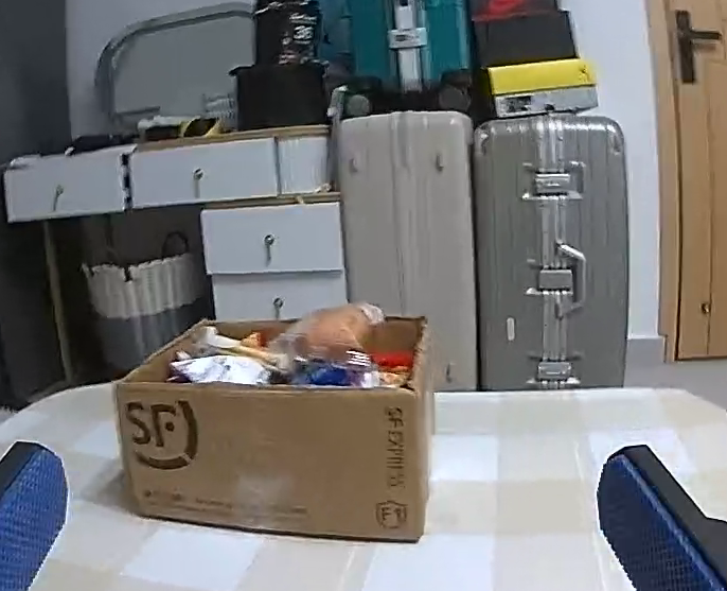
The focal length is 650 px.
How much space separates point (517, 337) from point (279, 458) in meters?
1.195

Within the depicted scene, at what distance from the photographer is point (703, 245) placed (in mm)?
1869

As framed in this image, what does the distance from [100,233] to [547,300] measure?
1.301m

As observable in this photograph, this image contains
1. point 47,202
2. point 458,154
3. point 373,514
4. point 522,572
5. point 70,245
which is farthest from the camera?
point 70,245

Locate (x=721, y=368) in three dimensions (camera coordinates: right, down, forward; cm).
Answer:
(112.6, 23.7, 182.1)

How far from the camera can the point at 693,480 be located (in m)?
0.380

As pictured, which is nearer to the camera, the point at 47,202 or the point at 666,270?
the point at 47,202

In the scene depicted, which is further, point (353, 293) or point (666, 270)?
point (666, 270)

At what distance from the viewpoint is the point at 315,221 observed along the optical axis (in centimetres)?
156.0

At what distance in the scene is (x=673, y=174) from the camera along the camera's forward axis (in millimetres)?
1845

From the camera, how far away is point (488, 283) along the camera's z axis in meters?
1.496

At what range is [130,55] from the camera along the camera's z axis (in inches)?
81.06

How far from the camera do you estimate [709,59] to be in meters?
1.752

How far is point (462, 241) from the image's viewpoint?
1.486 metres

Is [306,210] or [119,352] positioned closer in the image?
[306,210]

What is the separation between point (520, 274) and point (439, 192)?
264 mm

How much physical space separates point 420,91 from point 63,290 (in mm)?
1262

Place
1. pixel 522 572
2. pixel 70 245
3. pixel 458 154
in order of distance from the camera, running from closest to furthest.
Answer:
pixel 522 572 < pixel 458 154 < pixel 70 245

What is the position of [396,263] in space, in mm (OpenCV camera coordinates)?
(79, -74, 1531)

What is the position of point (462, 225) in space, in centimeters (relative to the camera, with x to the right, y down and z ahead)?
(22.8, -15.9, 147.9)

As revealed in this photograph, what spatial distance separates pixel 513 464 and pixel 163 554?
0.243 metres

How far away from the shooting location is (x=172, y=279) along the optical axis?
175.5 centimetres

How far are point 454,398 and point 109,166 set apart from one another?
4.403 feet
